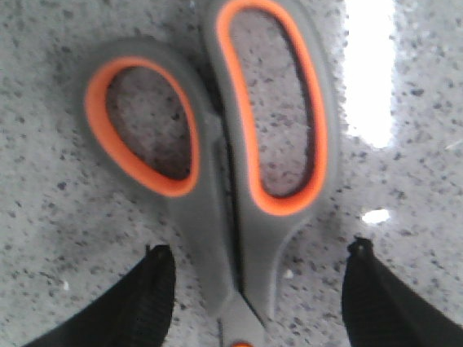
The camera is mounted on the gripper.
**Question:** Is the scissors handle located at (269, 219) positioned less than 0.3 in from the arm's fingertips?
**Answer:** no

